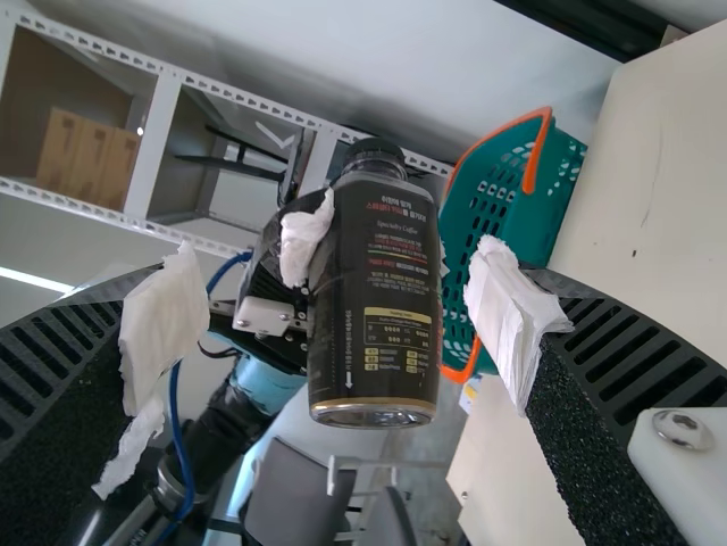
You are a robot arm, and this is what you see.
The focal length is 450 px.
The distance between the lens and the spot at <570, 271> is 20 inches.
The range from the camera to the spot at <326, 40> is 33 inches.
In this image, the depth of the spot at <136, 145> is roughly 43 inches.
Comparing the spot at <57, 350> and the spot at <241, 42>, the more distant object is the spot at <241, 42>.
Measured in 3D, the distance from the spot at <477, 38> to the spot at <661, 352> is 27 inches.
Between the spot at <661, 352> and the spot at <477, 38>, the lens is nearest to the spot at <661, 352>.
